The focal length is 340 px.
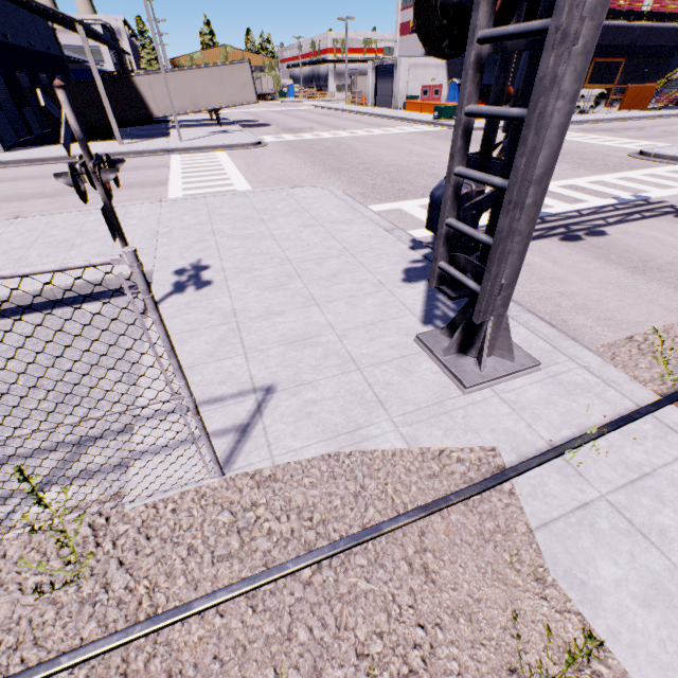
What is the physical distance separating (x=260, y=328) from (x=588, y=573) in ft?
13.8

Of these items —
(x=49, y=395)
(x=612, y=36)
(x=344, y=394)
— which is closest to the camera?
(x=344, y=394)

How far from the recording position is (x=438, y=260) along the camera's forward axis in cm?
372

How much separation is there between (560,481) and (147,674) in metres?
3.26

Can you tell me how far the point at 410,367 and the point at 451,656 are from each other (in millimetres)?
2641

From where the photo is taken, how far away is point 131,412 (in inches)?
154

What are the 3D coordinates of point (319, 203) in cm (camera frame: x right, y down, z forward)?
(-57, -390, 980)

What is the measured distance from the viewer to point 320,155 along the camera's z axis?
17.9m

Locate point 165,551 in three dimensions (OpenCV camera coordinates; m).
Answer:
(-1.27, 1.56, 2.48)

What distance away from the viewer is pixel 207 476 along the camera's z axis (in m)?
2.99

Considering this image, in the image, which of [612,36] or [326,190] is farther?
[612,36]

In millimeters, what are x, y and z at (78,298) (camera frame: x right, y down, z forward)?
(-5053, -792, 6586)

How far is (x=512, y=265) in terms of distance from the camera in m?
3.37

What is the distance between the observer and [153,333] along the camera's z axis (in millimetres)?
4812

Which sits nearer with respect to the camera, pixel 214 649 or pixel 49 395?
pixel 214 649

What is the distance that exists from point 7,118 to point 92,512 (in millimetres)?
28485

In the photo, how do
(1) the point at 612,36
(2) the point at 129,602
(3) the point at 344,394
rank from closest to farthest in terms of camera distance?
(2) the point at 129,602
(3) the point at 344,394
(1) the point at 612,36

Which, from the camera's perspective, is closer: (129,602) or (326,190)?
(129,602)

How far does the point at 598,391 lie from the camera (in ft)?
12.4

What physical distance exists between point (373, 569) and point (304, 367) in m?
2.31

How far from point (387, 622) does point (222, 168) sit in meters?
17.3

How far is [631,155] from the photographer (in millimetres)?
16047

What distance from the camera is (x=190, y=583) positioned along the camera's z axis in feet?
7.55
